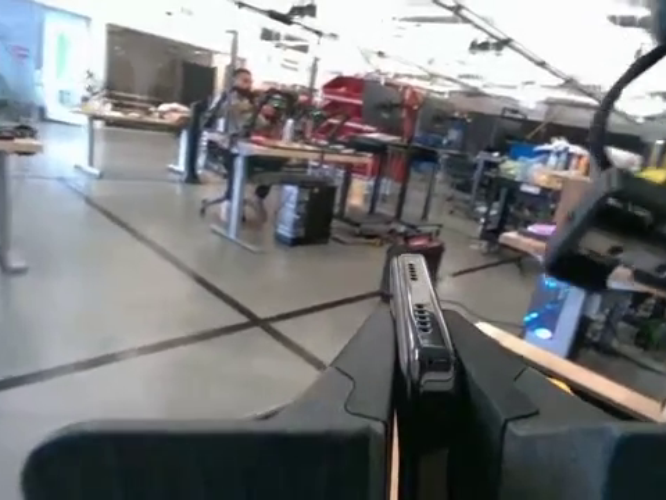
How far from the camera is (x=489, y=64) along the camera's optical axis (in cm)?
464.4

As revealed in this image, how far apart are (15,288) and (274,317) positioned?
1.295 metres

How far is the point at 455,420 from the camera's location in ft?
0.238

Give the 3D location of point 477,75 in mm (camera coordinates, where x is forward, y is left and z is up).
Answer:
(4705, -1559, 1869)

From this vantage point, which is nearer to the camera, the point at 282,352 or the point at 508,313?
the point at 282,352

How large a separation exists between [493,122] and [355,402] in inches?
204.43

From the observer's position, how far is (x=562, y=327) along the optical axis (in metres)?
2.098

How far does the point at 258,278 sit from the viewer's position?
3061mm

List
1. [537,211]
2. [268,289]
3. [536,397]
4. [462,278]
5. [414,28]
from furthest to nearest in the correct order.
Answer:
[414,28]
[537,211]
[462,278]
[268,289]
[536,397]

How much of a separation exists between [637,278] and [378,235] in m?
4.172

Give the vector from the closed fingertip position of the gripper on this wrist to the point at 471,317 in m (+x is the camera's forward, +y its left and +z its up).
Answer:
(2.748, -0.881, -0.417)

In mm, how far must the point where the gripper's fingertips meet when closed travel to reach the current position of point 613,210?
116

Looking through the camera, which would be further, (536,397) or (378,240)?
(378,240)

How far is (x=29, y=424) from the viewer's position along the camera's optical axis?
152.8 centimetres

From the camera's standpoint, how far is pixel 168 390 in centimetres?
178.6

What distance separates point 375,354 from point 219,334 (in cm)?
229.6

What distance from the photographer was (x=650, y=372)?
2.436m

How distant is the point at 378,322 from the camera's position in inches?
3.78

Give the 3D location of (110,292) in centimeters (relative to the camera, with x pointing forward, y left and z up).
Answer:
(250.9, 118.9, -22.8)

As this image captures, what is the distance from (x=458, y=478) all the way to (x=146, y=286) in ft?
9.214

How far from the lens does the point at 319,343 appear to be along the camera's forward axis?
7.629 feet

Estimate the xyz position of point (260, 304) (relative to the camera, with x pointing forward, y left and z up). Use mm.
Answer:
(2670, 418, -320)

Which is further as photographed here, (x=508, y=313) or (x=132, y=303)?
(x=508, y=313)

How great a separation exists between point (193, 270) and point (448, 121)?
129.27 inches

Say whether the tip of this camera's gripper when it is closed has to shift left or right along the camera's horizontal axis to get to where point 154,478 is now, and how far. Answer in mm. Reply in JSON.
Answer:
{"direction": "left", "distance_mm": 33}

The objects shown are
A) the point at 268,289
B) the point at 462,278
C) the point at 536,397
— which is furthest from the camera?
the point at 462,278

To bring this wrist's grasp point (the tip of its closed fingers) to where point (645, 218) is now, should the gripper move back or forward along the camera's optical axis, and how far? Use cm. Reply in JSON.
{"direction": "forward", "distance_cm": 6.2}
